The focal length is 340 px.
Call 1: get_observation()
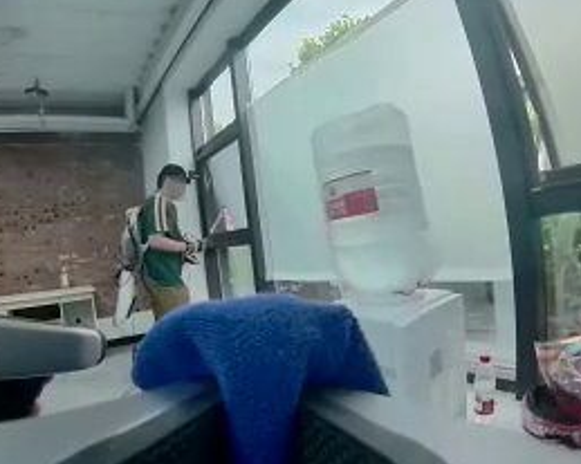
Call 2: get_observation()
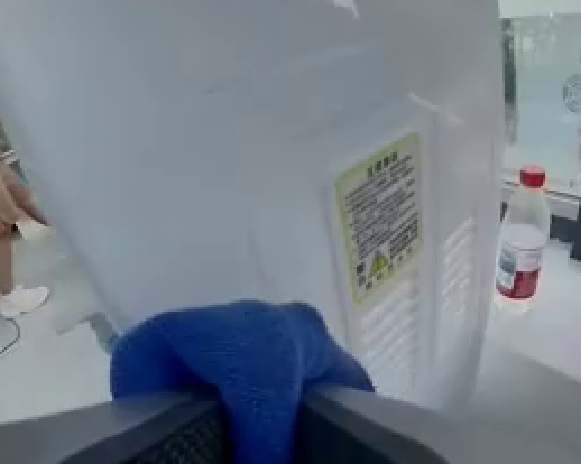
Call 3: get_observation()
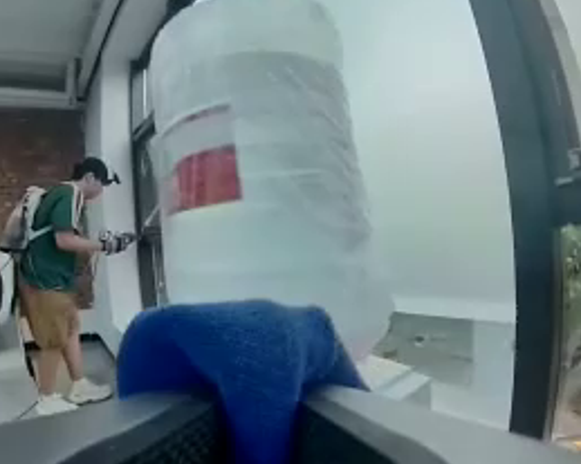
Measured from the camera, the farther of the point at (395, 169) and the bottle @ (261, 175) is the point at (395, 169).
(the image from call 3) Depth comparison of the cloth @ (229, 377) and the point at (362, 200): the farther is the point at (362, 200).
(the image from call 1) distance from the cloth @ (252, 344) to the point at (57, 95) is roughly 4.10 m
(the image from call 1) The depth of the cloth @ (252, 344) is 0.10 m.
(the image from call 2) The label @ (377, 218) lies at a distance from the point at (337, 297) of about 0.04 m.
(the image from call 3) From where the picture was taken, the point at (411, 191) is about 0.91 m away.
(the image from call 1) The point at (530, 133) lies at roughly 0.95 m from the camera.
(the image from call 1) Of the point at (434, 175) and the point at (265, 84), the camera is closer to the point at (434, 175).
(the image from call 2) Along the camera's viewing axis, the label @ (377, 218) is 0.16 m out.
